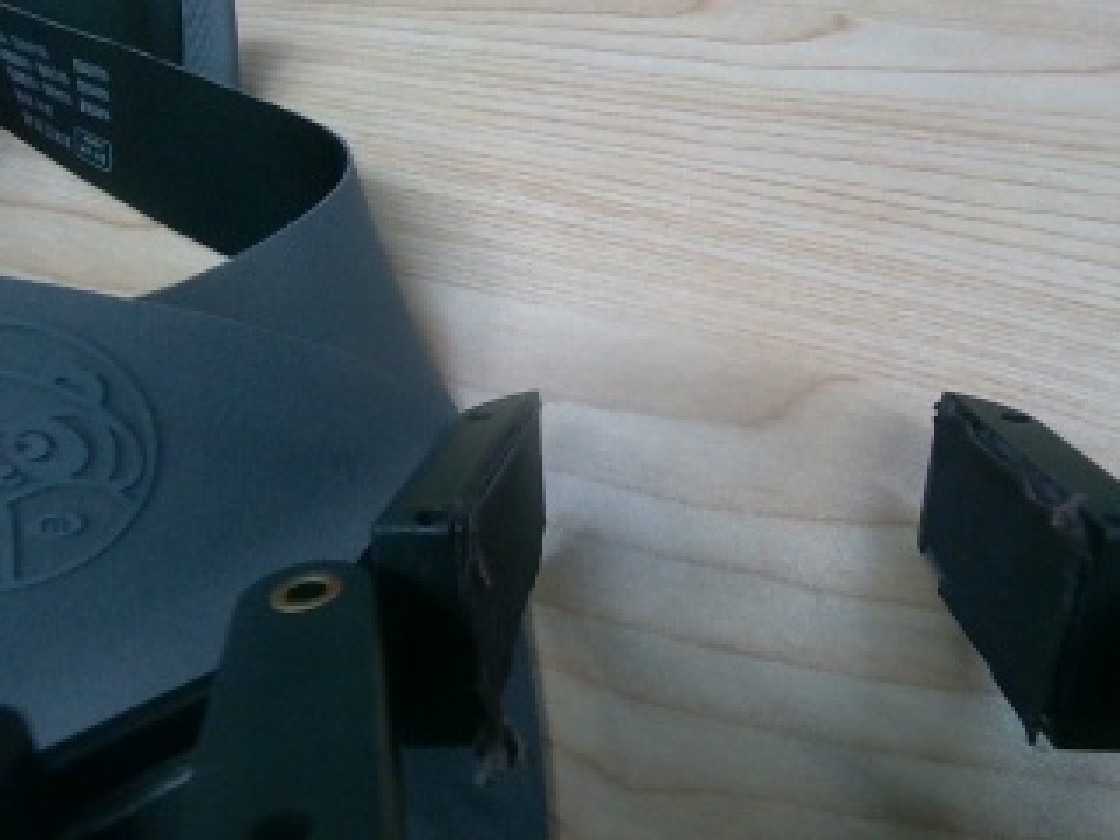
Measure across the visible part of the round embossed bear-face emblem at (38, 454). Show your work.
Real size ~ 2.4 cm
Edges: (38, 330), (38, 579)
Size in pixels = 579 - 330 = 249 px
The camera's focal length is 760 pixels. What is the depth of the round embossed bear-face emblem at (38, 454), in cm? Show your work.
Depth = focal length * real size / size in pixels = 760 * 2.4 / 249 = 7.3 cm
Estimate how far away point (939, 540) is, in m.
0.103
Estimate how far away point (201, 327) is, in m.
0.083
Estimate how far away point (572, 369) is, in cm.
13.0
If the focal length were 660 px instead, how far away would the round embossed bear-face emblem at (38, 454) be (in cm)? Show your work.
Depth = focal length * real size / size in pixels = 660 * 2.4 / 249 = 6.4 cm
